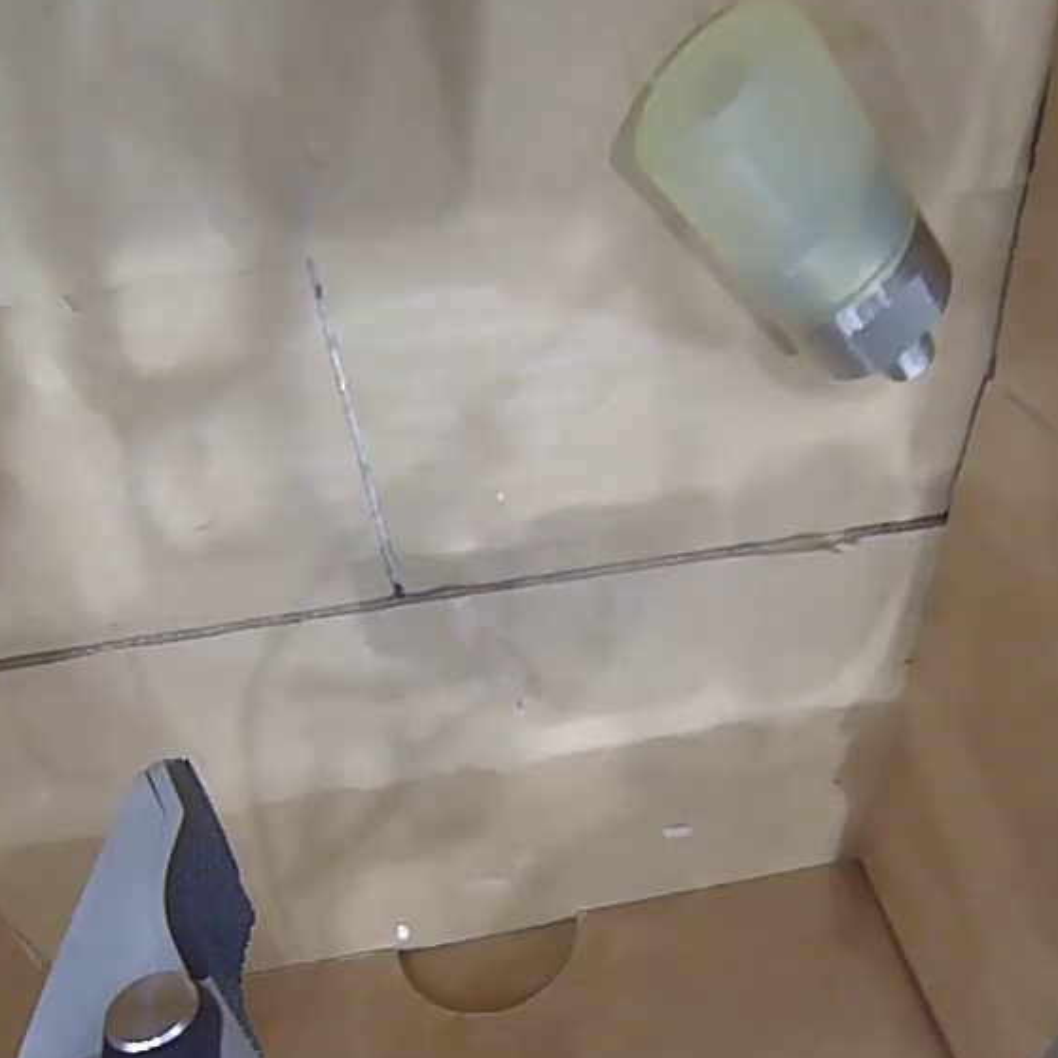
Prompt: need width of the small pale yellowish bottle at pixel 784,205
Roughly is fine. Write numbers in words.
Response: three centimetres

Prompt: In this picture, how far from the camera is the small pale yellowish bottle at pixel 784,205? Roughly is fine. Write numbers in words.
Response: thirteen centimetres

